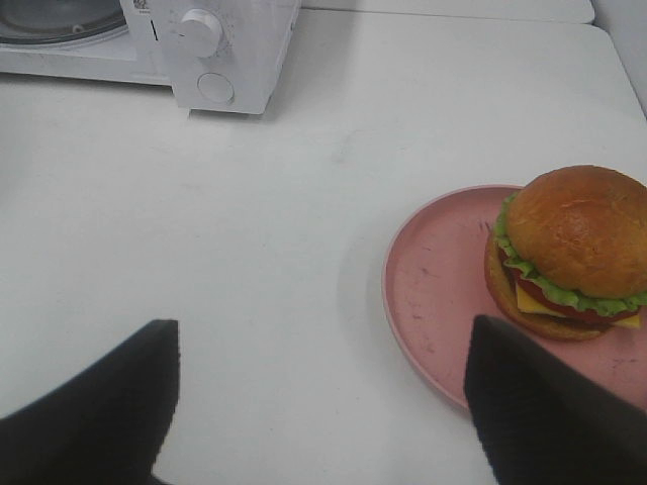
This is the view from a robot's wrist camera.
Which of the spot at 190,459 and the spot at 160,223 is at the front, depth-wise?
the spot at 190,459
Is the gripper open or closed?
Wide open
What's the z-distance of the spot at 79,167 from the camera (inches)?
approximately 19.5 inches
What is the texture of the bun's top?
Smooth and shiny
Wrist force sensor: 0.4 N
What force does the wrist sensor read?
The wrist force sensor reads 0.4 N.
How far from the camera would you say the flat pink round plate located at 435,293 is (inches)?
approximately 15.7 inches
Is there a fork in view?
No, there is no fork in view.
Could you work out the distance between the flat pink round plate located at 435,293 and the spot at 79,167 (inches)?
approximately 14.1 inches
